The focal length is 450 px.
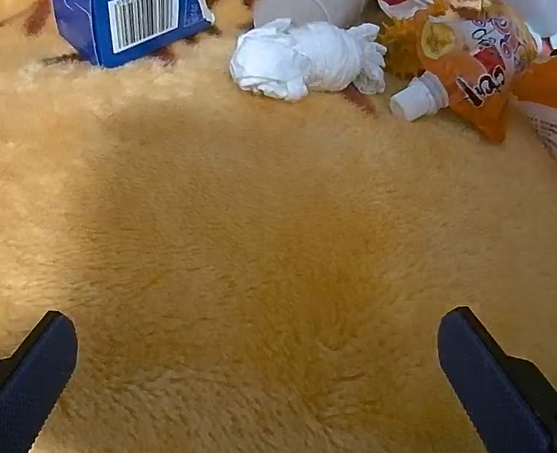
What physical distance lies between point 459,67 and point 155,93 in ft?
0.50

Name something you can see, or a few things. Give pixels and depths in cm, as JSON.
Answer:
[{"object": "juice pouch", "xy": [474, 68], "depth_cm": 21.0}]

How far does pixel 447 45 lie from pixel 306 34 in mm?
81

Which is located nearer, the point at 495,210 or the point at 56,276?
the point at 56,276

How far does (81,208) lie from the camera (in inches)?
5.57

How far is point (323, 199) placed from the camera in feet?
0.53

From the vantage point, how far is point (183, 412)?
0.389ft

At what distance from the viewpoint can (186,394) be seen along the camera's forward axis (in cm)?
12.0

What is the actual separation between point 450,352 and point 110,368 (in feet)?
0.30

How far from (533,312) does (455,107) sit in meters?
0.11

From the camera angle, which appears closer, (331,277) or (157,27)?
(331,277)

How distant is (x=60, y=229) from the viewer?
0.14 m

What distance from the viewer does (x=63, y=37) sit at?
207 millimetres

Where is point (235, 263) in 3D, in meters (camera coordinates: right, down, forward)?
(-0.013, 0.012, 0.142)

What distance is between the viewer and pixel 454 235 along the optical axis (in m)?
0.16

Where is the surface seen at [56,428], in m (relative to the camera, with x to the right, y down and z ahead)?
(-0.064, 0.060, 0.111)

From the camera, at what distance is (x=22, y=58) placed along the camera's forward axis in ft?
0.62

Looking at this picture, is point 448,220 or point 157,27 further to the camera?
point 157,27
